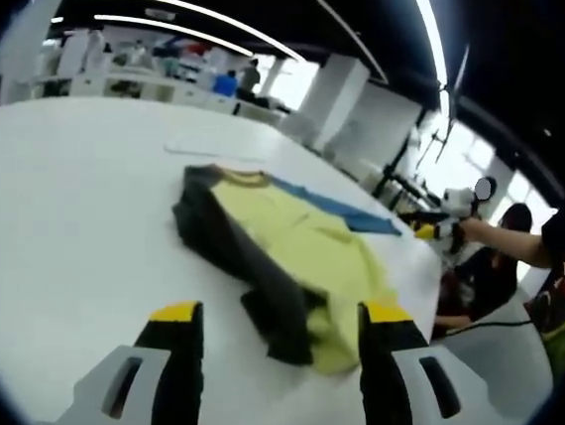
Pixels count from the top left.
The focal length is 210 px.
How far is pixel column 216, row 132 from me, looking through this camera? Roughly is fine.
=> Close to 64 cm.
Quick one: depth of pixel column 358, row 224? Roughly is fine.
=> I'd estimate 47 cm.
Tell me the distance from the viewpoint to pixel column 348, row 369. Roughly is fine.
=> I'd say 16 cm.
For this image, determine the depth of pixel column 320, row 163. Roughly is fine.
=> Its depth is about 90 cm.
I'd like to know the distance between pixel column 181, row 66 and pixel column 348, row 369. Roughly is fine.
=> I get 639 cm.
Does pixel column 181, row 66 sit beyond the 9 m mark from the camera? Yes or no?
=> No.
